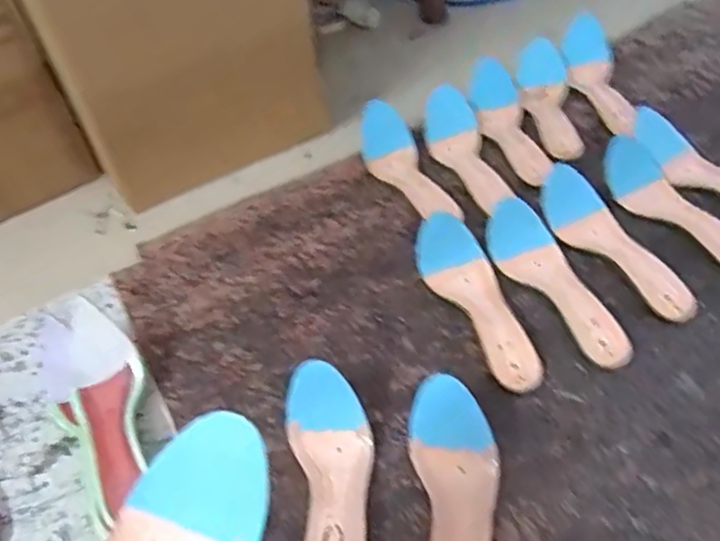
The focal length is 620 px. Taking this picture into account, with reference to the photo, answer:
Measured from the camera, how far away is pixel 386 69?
47.15 inches

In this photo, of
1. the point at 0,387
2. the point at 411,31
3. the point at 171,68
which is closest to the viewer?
the point at 0,387

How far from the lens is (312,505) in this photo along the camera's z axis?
554 millimetres

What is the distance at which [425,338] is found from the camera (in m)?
0.677

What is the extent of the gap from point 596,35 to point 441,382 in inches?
28.88

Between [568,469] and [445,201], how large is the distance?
1.215ft

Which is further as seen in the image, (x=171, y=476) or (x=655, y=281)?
(x=655, y=281)

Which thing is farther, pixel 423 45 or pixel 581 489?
pixel 423 45

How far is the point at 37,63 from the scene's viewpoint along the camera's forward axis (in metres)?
0.780

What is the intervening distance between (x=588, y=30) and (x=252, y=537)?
0.976 metres

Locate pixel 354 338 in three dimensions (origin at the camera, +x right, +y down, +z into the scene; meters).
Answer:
(-0.007, 0.076, 0.691)

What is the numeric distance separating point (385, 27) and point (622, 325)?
0.766 meters

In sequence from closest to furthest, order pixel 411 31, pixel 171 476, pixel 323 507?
pixel 171 476, pixel 323 507, pixel 411 31

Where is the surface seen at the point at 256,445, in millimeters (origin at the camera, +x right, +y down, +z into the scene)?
(-57, 96, 338)

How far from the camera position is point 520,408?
0.615m

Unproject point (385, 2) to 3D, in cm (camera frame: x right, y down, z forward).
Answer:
(4.8, -50.7, 116.8)

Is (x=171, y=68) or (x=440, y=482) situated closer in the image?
(x=440, y=482)

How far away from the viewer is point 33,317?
73.3 cm

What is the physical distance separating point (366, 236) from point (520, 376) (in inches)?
11.03

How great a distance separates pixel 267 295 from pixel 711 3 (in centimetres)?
96.6

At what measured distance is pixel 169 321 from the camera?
0.723 meters

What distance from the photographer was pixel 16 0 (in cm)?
71.9

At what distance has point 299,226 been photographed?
816 mm
